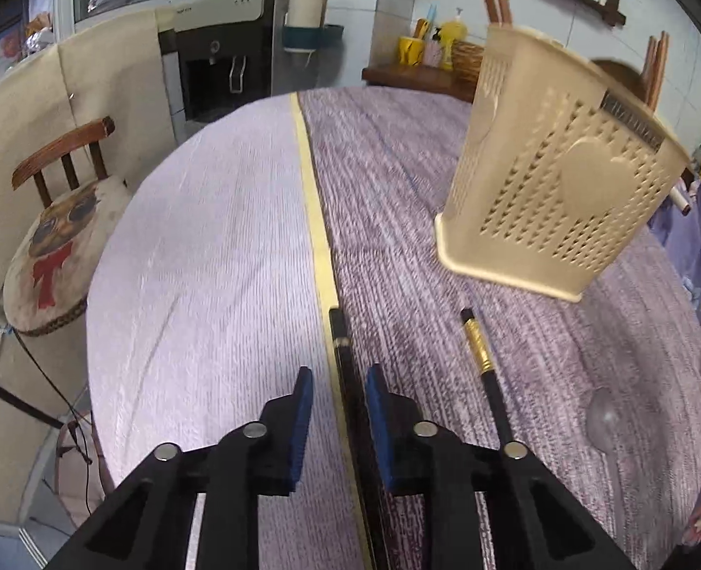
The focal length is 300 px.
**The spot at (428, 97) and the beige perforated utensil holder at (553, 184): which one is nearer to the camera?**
the beige perforated utensil holder at (553, 184)

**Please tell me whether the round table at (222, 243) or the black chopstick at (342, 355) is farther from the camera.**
the round table

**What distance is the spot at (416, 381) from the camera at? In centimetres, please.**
~13.9 centimetres

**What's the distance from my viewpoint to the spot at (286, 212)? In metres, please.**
~0.207 metres

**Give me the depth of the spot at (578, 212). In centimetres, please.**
~13.0 centimetres

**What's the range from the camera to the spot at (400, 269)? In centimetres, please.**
~18.4 centimetres

